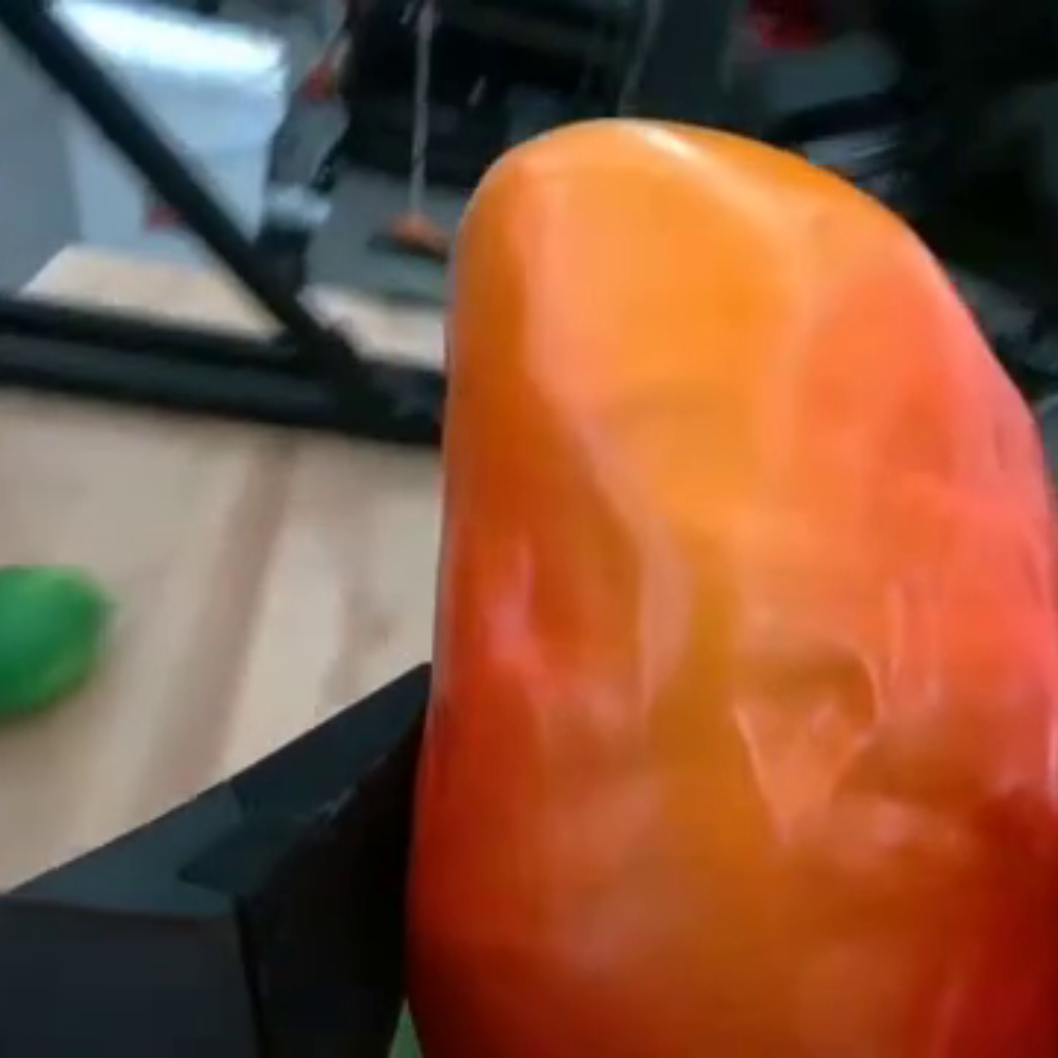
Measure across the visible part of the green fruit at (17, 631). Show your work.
Real size ~ 5.3 cm
Opposite edges: (17, 568), (17, 715)
Apparent size = 715 - 568 = 147 px
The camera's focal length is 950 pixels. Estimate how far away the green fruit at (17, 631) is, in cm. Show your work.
Distance from the camera = focal length * real size / apparent size = 950 * 5.3 / 147 = 34.3 cm
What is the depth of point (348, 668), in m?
0.411
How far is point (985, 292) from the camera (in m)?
0.252
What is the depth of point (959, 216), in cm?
23.9
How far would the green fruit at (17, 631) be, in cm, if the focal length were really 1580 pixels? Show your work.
Distance from the camera = focal length * real size / apparent size = 1580 * 5.3 / 147 = 57.0 cm
